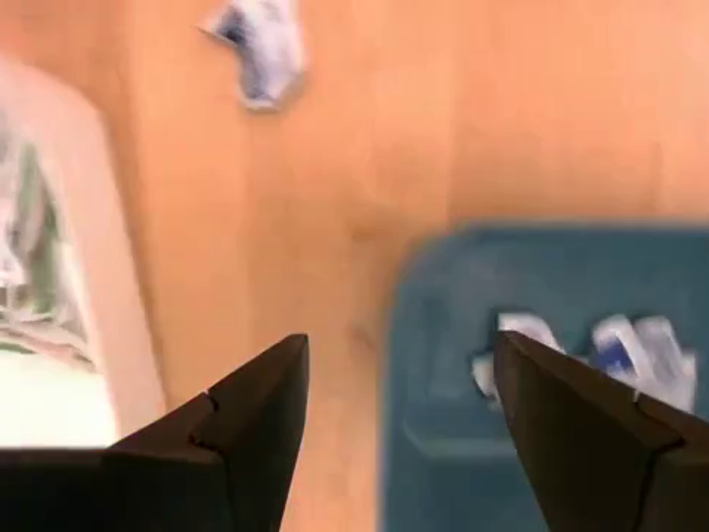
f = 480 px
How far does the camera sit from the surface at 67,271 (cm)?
20.6 cm
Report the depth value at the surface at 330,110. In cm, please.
20.8 cm
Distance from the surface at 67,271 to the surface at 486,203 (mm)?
189 mm
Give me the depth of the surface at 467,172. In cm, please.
21.4 cm
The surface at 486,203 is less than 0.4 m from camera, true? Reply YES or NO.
YES
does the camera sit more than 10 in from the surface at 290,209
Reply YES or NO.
NO
